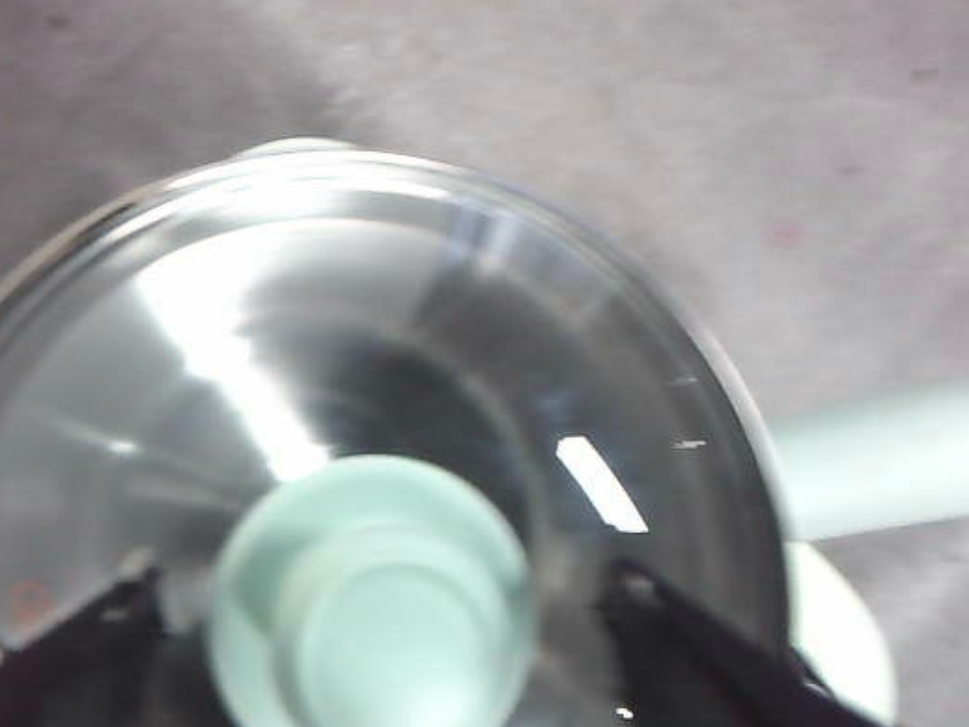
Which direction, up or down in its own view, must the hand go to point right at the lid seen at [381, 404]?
I'd say up.

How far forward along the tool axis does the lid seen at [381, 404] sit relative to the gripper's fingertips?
Still 38 mm.

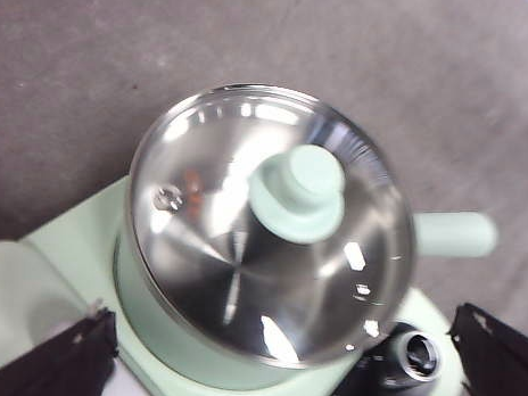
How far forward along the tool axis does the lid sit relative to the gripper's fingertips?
Still 123 mm.

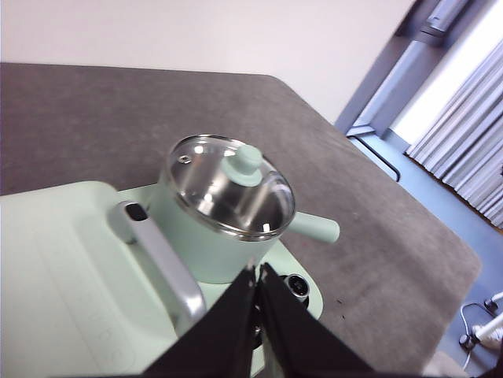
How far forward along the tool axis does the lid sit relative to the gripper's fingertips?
Still 254 mm.

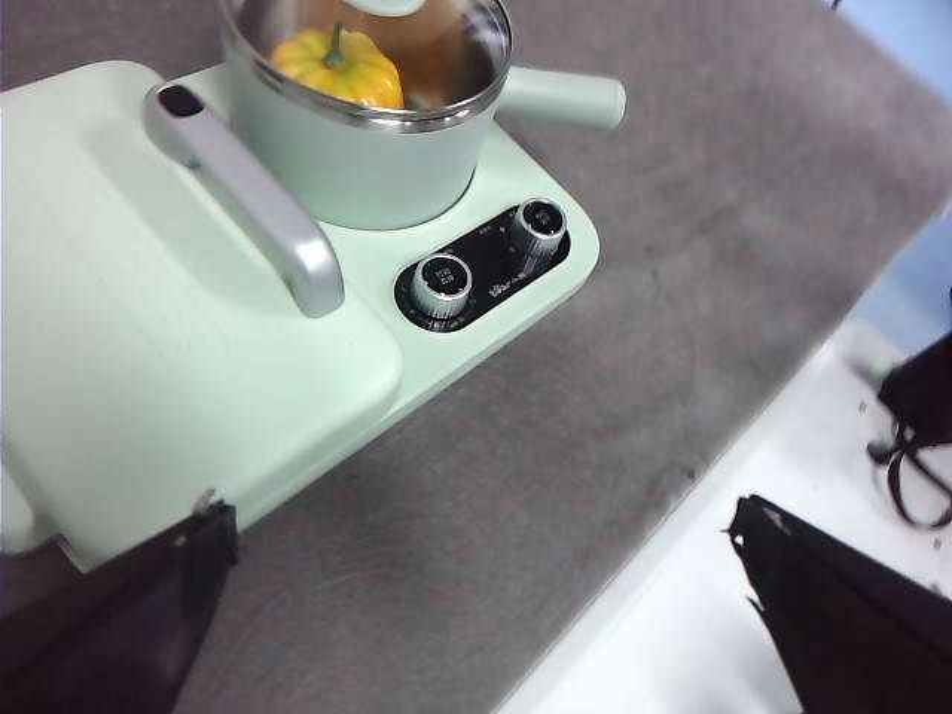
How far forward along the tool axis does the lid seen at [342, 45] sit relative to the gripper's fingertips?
Still 328 mm.

